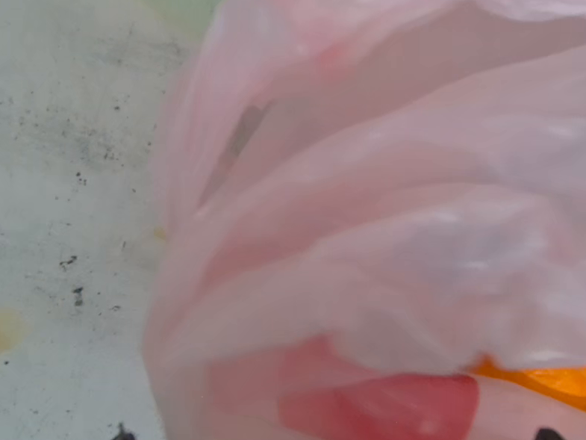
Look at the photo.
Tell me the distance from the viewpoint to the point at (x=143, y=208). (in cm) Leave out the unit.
18.2

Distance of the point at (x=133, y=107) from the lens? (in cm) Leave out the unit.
18.7

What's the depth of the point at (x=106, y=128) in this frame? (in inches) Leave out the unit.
7.2

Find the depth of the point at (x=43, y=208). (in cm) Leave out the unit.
17.6

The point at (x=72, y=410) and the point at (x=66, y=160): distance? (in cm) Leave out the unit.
7.6

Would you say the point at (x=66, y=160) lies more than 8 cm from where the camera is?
Yes

